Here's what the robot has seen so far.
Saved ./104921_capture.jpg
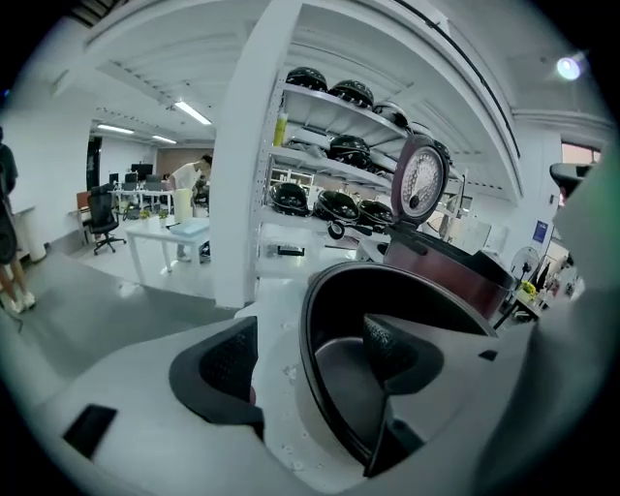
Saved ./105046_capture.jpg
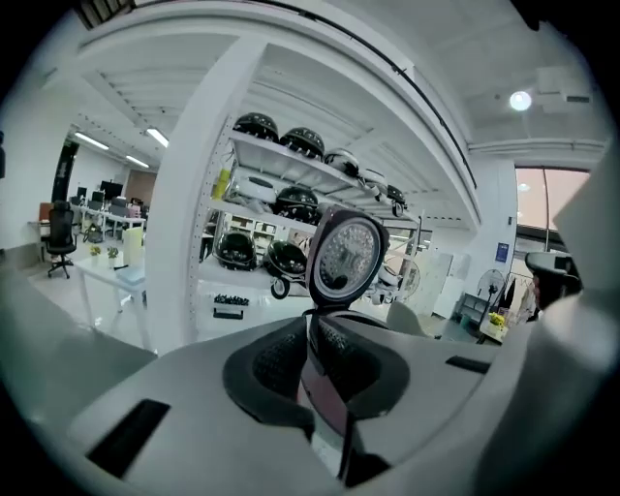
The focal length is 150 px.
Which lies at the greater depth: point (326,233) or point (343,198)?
point (343,198)
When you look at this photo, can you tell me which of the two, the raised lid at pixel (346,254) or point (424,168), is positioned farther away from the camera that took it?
point (424,168)
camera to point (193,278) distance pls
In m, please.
roughly 0.746 m
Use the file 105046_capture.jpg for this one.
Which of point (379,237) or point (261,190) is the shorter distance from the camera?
point (379,237)
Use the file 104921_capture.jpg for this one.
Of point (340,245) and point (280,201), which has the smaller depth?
point (280,201)
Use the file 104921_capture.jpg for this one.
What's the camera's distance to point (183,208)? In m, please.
roughly 1.133 m
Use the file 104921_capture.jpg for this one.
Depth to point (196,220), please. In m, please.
roughly 1.262 m
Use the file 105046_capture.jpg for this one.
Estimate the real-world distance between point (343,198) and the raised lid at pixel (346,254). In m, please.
roughly 1.341 m
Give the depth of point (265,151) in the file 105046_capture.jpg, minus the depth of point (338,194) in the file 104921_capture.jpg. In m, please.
-0.322 m
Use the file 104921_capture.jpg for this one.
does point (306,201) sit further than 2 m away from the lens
no
